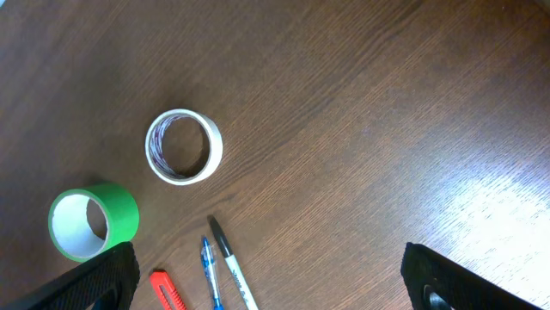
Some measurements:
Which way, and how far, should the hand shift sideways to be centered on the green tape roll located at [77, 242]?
Left by 25.2 centimeters.
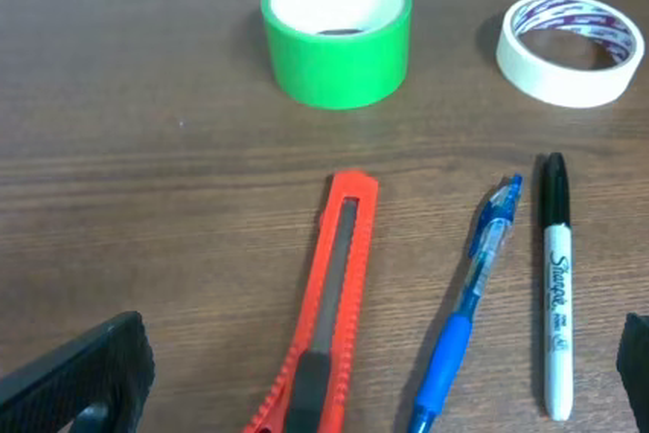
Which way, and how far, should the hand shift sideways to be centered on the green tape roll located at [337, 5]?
Left by 3.7 centimeters.
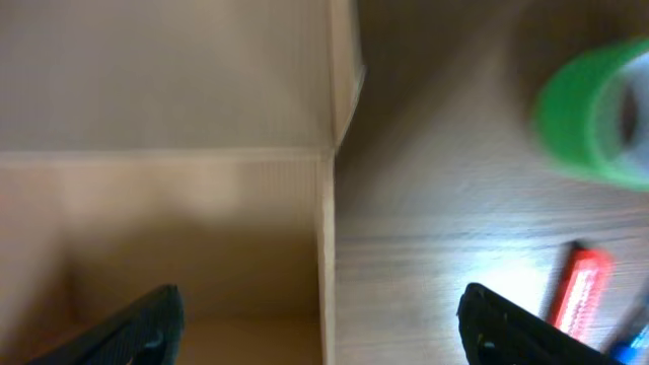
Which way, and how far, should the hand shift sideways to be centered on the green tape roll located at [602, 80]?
Right by 16.0 centimeters.
